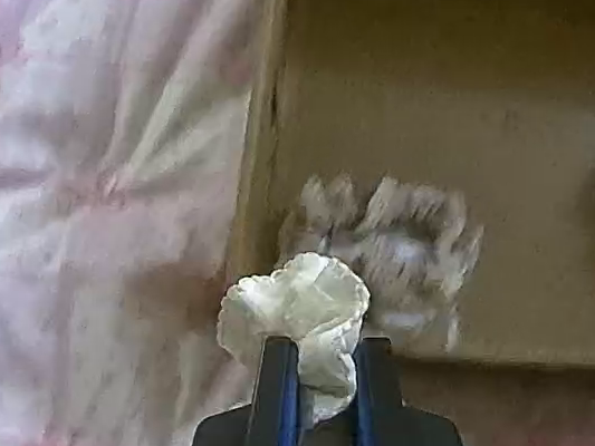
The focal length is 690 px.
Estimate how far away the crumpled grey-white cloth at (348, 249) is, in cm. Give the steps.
Real size ≈ 7.8 cm
Edges: (280, 233), (466, 279)
Size in pixels = √((466 - 280)² + (279 - 233)²) = 192 px
Distance = focal length · real size / size in pixels = 690 · 7.8 / 192 = 28.0 cm
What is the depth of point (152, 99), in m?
0.328
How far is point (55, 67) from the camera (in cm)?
32.4
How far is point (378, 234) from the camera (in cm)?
27.8
